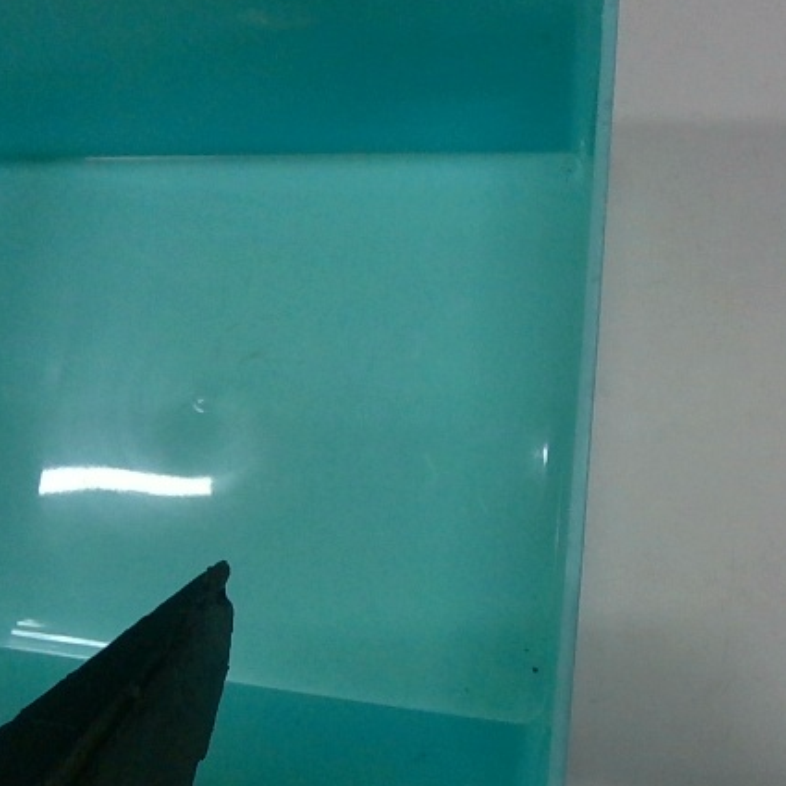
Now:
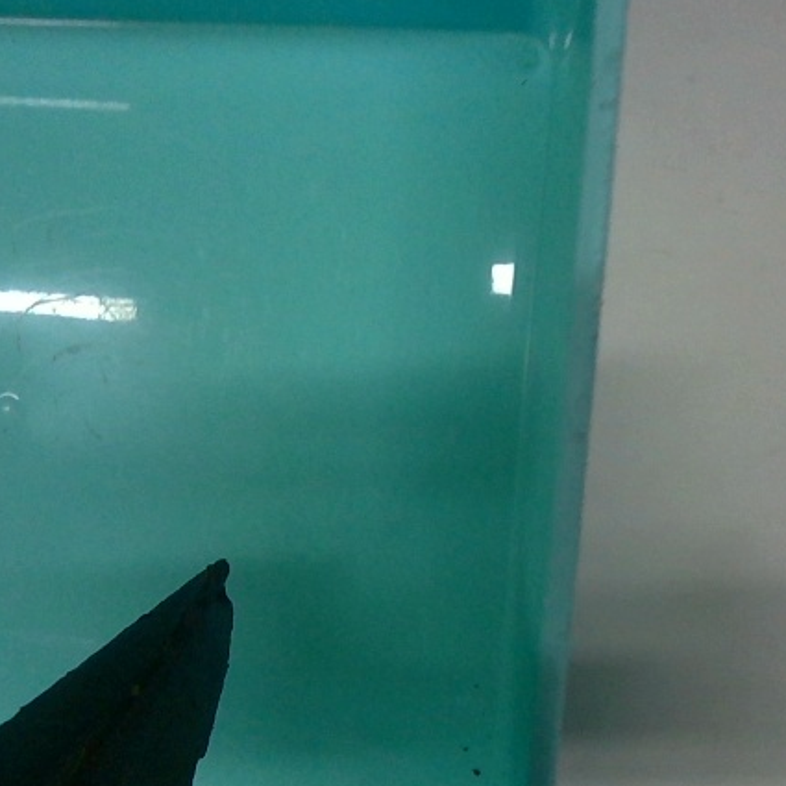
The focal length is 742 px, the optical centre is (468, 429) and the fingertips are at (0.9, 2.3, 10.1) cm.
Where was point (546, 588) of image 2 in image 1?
[568, 528]
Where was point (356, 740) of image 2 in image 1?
[439, 647]
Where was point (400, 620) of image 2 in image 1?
[476, 552]
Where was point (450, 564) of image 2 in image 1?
[512, 509]
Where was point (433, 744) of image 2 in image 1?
[501, 648]
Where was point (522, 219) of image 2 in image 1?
[560, 276]
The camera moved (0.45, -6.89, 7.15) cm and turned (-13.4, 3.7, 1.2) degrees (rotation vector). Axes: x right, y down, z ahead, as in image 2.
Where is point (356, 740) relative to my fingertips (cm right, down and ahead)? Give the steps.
In image 1: (439, 647)
Lens distortion: small
With the camera's turn undone = (439, 647) rotated by (13.4, -3.7, -1.2) degrees = (395, 469)
Parallax in y = 469 - 740 = -271 px
Pixels from centre = 469 - 429 = 40 px
Depth = (focal length × move down - pixels from centre × move ahead) / parallax = (742 × (-6.89) - 40 × 7.15) / (-271) = (-5112.38 - 286) / (-271) = -5398.38 / (-271) = 19.9 cm
Right of the camera = (x - centre x) × depth / focal length = (356 - 468) × 19.9 / 742 = -3.0 cm
Down from the camera = (y - centre y) × depth / focal length = (740 - 429) × 19.9 / 742 = 8.3 cm
From the fingertips = (right, down, depth) - fingertips = (-3.0, 8.3, 19.9) - (0.9, 2.3, 10.1) = (-3.9, 6.0, 9.8) cm
Would the fingertips close on that exact spot? no
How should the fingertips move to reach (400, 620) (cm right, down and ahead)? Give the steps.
In image 1: (476, 552)
Lens distortion: small
With the camera's turn undone = (476, 552) rotated by (13.4, -3.7, -1.2) degrees = (429, 378)
Parallax in y = 378 - 620 = -242 px
Pixels from centre = 378 - 429 = -51 px
Depth = (focal length × move down - pixels from centre × move ahead) / parallax = (742 × (-6.89) - (-51) × 7.15) / (-242) = (-5112.38 - (-364.65)) / (-242) = -4747.73 / (-242) = 19.6 cm
Right of the camera = (x - centre x) × depth / focal length = (400 - 468) × 19.6 / 742 = -1.8 cm
Down from the camera = (y - centre y) × depth / focal length = (620 - 429) × 19.6 / 742 = 5.0 cm
From the fingertips = (right, down, depth) - fingertips = (-1.8, 5.0, 19.6) - (0.9, 2.3, 10.1) = (-2.7, 2.7, 9.5) cm
Would the fingertips close on that exact spot? no
